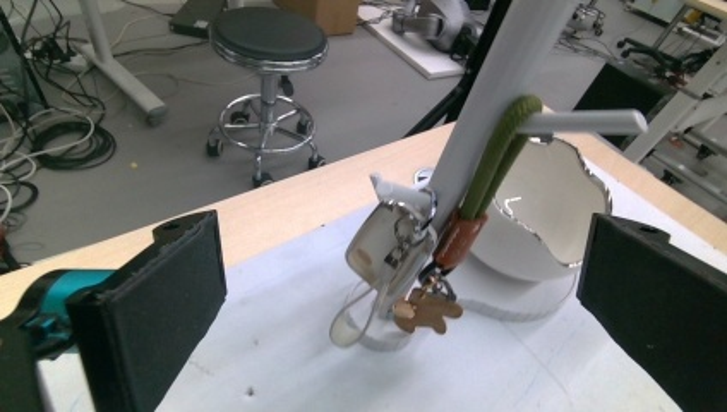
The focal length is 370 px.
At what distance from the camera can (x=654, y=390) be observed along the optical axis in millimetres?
296

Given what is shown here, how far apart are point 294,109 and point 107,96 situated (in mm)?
705

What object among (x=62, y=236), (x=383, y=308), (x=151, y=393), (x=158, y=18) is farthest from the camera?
(x=158, y=18)

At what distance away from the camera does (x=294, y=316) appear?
0.903 feet

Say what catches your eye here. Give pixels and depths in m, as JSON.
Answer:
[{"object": "glossy white bowl", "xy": [540, 213], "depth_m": 0.344}, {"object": "brass bear-shaped charm", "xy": [429, 311], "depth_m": 0.243}, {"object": "white upright stand", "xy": [504, 95], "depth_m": 0.144}]

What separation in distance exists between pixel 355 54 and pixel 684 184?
1761 millimetres

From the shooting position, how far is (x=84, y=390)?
0.22 meters

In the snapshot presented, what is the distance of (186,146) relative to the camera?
4.219ft

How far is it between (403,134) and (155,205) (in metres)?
0.99

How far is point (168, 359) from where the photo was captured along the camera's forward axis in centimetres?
6.8

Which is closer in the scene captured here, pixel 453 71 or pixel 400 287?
pixel 400 287

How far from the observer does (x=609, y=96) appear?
5.849 feet

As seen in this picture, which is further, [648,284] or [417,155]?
[417,155]

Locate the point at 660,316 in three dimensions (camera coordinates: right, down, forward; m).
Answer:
(0.058, 0.022, 0.071)

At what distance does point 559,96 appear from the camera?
2220 mm

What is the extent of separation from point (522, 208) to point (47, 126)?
4.755 ft

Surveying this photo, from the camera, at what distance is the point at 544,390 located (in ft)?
0.90

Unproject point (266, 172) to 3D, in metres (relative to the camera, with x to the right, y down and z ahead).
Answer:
(-0.323, -0.109, 1.261)
